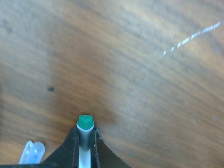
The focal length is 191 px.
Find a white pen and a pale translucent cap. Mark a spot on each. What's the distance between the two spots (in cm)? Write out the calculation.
White pen: pixel (84, 156), depth ≈ 14.9 cm
Pale translucent cap: pixel (31, 152), depth ≈ 15.5 cm
Offset in the image plane ≈ 4.3 cm
Depth offset = 15.5 - 14.9 = 0.6 cm
Distance = √(offset in the image plane² + depth offset²) = √(4.3² + 0.6²) = 4.3 cm
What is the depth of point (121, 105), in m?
0.144
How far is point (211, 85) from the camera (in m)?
0.140
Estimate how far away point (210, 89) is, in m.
0.141
